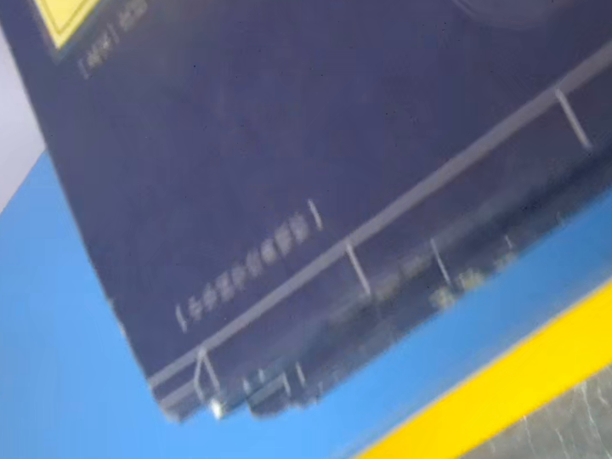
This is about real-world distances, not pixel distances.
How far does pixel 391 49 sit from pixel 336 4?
0.015 meters

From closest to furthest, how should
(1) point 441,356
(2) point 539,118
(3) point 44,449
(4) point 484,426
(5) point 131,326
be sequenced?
(2) point 539,118 < (1) point 441,356 < (5) point 131,326 < (4) point 484,426 < (3) point 44,449

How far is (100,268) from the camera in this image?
0.530 feet

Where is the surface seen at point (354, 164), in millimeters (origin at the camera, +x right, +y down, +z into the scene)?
(10, -11, 110)

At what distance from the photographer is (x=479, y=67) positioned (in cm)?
9.1

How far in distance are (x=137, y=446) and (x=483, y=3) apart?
0.193 m

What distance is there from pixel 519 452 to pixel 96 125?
0.712 feet

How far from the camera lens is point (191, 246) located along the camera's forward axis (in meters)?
0.141

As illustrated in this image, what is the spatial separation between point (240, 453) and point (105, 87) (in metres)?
0.098

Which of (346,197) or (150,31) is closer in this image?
(346,197)

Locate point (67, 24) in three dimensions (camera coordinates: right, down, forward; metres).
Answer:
(-0.052, -0.046, 0.161)

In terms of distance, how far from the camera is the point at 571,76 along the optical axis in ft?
0.265

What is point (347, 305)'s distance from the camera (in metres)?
0.115

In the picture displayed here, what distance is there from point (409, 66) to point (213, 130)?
0.049m

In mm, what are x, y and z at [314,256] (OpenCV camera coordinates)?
(3, 5, 118)

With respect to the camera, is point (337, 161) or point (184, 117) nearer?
point (337, 161)

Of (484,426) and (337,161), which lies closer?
(337,161)

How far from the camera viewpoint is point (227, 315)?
136mm

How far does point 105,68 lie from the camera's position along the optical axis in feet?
0.505

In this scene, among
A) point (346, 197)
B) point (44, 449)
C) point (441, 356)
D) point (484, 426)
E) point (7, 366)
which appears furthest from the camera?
point (7, 366)

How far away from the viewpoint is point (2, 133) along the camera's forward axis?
580 mm

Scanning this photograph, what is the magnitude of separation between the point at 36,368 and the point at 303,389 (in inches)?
8.19

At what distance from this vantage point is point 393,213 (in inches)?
4.14
